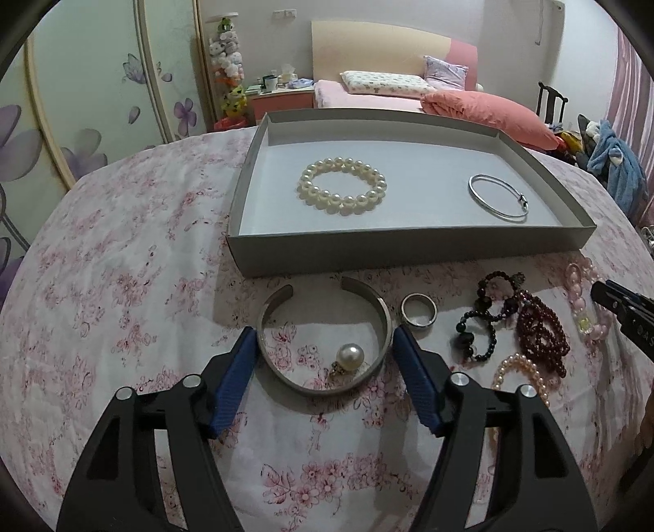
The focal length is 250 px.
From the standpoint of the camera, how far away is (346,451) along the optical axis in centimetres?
8.8

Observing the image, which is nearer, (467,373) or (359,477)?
(359,477)

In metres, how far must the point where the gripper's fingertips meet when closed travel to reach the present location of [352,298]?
0.02

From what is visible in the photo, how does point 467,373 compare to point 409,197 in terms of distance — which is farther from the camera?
point 409,197

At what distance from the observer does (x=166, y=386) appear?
0.10 meters

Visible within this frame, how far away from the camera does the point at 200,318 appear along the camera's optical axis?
0.13m

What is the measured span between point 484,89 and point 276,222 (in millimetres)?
2731

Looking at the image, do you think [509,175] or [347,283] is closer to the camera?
[347,283]

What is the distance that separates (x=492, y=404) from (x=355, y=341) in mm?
73

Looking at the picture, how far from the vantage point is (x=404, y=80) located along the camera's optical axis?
1416 mm

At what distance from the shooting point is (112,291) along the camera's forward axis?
5.36 inches

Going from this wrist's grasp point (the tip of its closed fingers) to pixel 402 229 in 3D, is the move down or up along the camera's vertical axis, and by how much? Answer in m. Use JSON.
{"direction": "up", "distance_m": 0.053}

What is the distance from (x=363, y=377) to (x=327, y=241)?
0.07m

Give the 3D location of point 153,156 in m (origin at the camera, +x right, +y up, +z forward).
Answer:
(-0.250, 0.157, 0.275)

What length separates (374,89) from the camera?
1356 millimetres

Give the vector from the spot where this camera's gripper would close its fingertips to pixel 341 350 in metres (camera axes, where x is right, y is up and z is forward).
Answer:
(0.007, -0.003, -0.020)

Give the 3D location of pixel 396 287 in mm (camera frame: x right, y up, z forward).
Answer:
(40, -12, 141)

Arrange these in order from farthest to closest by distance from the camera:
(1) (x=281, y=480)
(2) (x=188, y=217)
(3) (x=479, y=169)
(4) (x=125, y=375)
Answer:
(3) (x=479, y=169)
(2) (x=188, y=217)
(4) (x=125, y=375)
(1) (x=281, y=480)

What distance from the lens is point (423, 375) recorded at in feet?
0.26

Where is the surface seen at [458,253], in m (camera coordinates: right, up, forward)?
(0.083, 0.007, 0.143)

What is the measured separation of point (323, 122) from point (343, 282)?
0.21m

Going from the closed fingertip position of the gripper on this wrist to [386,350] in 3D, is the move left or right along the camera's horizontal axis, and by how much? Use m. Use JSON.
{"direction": "right", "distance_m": 0.029}

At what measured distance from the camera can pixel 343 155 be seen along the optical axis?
235 millimetres

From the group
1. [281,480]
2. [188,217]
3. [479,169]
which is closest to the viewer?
[281,480]

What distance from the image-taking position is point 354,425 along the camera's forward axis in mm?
95

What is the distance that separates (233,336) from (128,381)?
7.4cm
